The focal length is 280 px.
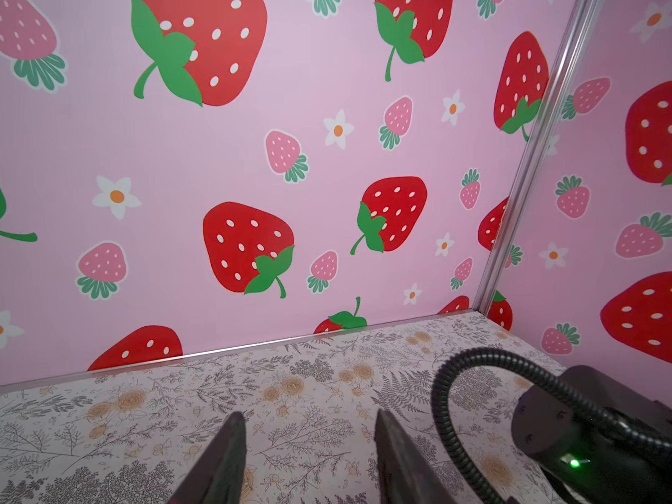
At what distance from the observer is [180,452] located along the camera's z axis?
0.36 metres

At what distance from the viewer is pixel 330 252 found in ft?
2.06

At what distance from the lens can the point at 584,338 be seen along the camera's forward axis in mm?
704

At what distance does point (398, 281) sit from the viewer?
0.75m

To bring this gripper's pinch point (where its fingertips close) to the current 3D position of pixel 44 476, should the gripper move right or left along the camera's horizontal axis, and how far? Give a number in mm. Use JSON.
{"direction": "left", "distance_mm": 348}

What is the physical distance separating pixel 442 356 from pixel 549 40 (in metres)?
0.71

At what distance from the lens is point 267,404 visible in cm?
45.1

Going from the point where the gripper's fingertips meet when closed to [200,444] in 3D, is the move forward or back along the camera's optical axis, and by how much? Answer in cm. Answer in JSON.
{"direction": "forward", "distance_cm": 28.1}

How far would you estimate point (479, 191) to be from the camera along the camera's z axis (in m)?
0.77

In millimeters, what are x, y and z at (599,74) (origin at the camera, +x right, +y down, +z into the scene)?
(569, -359, 687)

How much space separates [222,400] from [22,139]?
0.45 m

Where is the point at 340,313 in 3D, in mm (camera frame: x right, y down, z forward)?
(7, 144, 692)

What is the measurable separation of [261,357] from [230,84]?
18.09 inches

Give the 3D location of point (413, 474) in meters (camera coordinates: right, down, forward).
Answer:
(0.018, 0.049, 0.066)

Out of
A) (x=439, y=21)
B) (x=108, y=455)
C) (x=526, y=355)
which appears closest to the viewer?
(x=108, y=455)

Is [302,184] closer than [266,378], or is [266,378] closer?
[266,378]

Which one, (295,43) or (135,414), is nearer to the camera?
(135,414)

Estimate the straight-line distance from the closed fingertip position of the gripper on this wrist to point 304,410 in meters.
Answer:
0.41

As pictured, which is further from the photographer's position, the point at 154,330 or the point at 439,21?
the point at 439,21

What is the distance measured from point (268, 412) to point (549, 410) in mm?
376

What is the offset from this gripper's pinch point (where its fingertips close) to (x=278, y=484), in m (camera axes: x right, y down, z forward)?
(-0.066, 0.226, 0.255)

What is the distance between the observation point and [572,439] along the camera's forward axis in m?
0.18

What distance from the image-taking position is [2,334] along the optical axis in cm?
39.4

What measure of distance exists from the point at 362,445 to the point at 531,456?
280 millimetres

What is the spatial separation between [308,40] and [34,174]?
45.3 centimetres

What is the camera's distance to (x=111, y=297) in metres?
0.45

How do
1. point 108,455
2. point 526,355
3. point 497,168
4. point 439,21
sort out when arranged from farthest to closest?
point 497,168 > point 526,355 > point 439,21 > point 108,455
